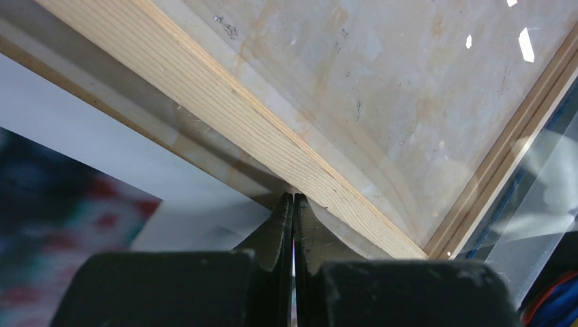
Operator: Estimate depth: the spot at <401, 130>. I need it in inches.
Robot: About 7.5 in
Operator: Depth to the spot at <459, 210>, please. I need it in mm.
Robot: About 279 mm
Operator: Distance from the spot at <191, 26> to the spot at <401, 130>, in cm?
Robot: About 14.0 cm
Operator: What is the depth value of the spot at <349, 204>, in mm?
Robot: About 151 mm
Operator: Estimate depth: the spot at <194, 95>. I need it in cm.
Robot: About 9.2 cm
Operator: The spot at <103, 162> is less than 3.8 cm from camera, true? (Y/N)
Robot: N
